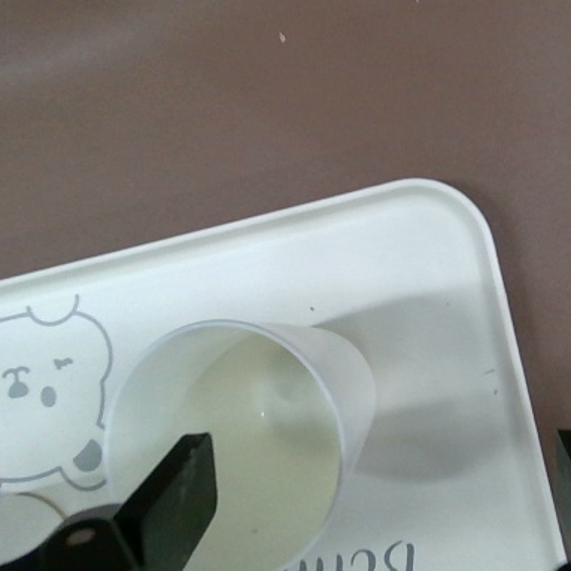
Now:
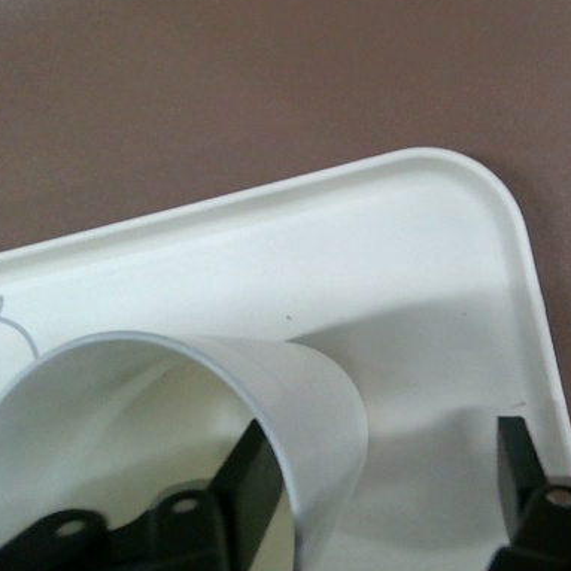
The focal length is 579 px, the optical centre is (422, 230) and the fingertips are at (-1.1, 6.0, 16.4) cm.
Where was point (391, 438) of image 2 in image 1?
[393, 398]
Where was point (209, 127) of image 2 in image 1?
[245, 159]
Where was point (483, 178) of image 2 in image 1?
[461, 202]
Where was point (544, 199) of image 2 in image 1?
[507, 215]
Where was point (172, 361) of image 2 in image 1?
[233, 342]
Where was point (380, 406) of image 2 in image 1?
[385, 374]
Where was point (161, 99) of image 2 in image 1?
[205, 135]
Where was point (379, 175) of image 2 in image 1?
[381, 199]
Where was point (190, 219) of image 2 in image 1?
[233, 233]
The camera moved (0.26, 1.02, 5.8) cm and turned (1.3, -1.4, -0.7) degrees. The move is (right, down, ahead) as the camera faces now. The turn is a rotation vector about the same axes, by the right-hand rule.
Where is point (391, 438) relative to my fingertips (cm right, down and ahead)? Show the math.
In image 1: (393, 398)
Lens distortion: small
Corrected for the turn = (393, 398) rotated by (-1.3, 1.4, 0.7) degrees = (405, 412)
Shift in y = 412 − 438 = -26 px
Pixels from centre = 412 − 230 = 182 px
Depth = (focal length × move down − pixels from centre × move ahead) ÷ shift = (579 × 1.02 − 182 × 5.8) ÷ (-26) = (590.58 − 1055.6) ÷ (-26) = -465.02 ÷ (-26) = 17.9 cm
Right of the camera = (x − centre x) × depth ÷ focal length = (391 − 422) × 17.9 ÷ 579 = -1.0 cm
Down from the camera = (y − centre y) × depth ÷ focal length = (438 − 230) × 17.9 ÷ 579 = 6.4 cm
From the fingertips = (right, down, depth) − fingertips = (-1.0, 6.4, 17.9) − (-1.1, 6.0, 16.4) = (0.1, 0.4, 1.5) cm
Between the fingers? no
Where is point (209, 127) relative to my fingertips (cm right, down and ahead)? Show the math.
In image 1: (245, 159)
Lens distortion: small
Corrected for the turn = (245, 159) rotated by (-1.3, 1.4, 0.7) degrees = (262, 171)
Shift in x = 262 − 209 = 53 px
Pixels from centre = 262 − 422 = -160 px
Depth = (focal length × move right − pixels from centre × move ahead) ÷ shift = (579 × 0.26 − (-160) × 5.8) ÷ 53 = (150.54 − (-928)) ÷ 53 = 1078.54 ÷ 53 = 20.3 cm
Right of the camera = (x − centre x) × depth ÷ focal length = (209 − 422) × 20.3 ÷ 579 = -7.5 cm
Down from the camera = (y − centre y) × depth ÷ focal length = (127 − 230) × 20.3 ÷ 579 = -3.6 cm
From the fingertips = (right, down, depth) − fingertips = (-7.5, -3.6, 20.3) − (-1.1, 6.0, 16.4) = (-6.4, -9.6, 3.9) cm
Between the fingers? no
